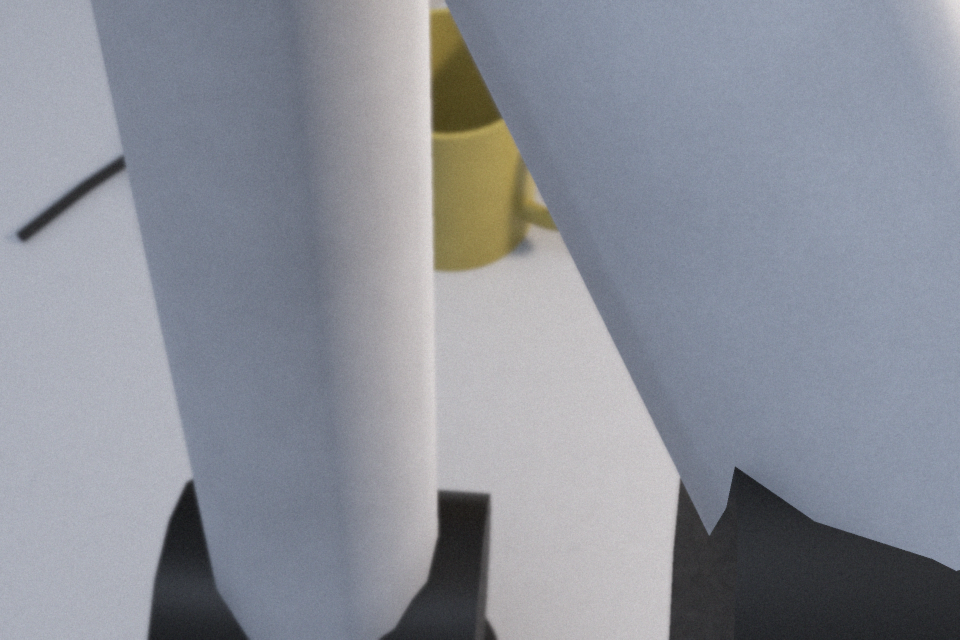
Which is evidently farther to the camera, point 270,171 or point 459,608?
point 459,608

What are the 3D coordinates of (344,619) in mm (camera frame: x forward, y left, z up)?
(365, 37, -81)

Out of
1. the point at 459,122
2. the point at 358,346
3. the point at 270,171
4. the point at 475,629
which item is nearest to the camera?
the point at 270,171

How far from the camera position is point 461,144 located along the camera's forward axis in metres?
0.554

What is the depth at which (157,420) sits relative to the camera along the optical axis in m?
0.578

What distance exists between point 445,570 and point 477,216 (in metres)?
0.239

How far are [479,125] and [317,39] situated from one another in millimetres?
412

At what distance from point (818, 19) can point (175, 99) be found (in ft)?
0.434

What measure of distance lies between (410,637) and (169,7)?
207mm

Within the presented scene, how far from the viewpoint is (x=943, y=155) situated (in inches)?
6.60

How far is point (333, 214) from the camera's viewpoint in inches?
10.62

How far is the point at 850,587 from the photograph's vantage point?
17.9cm

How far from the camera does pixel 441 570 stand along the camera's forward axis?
38.6 centimetres

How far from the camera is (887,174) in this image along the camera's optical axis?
0.165 m

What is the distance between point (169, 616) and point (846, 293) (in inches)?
10.55

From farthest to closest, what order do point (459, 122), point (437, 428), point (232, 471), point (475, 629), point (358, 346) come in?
point (459, 122), point (437, 428), point (475, 629), point (232, 471), point (358, 346)

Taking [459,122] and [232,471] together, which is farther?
[459,122]

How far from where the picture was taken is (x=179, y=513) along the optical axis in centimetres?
39.9

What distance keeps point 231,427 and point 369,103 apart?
0.312 feet

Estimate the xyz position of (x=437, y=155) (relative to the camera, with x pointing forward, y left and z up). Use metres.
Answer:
(0.559, 0.018, 0.068)

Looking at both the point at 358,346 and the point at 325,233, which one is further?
the point at 358,346

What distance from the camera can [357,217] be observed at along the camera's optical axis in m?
0.273

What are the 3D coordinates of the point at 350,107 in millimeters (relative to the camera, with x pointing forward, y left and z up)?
(255, 25, 40)
